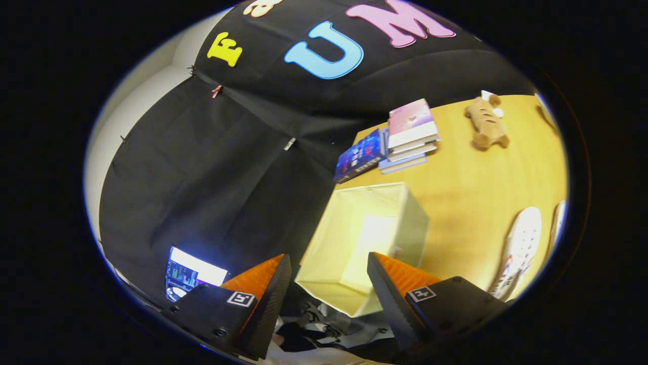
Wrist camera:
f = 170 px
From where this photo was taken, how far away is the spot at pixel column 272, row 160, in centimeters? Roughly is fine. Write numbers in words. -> one hundred two centimetres
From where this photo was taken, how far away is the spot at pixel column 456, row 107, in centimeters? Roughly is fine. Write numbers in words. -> forty-three centimetres
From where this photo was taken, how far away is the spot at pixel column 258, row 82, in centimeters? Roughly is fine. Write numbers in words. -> seventy-six centimetres
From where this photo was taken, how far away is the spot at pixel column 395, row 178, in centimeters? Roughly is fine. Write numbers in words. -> fifty-two centimetres
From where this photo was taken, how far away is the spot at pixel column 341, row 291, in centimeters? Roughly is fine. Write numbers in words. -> thirty-four centimetres
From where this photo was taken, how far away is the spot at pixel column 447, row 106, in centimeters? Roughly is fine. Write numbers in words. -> forty-eight centimetres
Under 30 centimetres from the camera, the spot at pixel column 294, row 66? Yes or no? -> no
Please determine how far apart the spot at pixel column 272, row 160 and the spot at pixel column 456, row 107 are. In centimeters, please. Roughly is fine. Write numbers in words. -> one hundred seven centimetres
